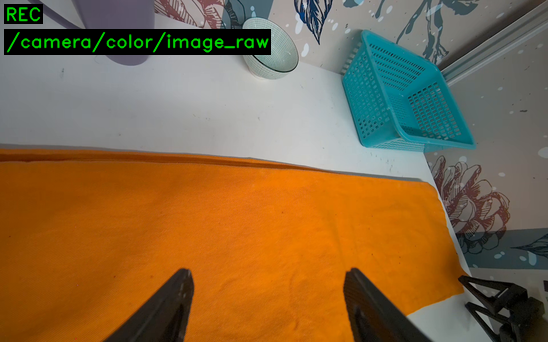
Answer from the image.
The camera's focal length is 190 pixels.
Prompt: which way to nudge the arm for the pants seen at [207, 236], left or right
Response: left

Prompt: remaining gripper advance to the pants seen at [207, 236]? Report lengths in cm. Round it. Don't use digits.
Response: eleven centimetres

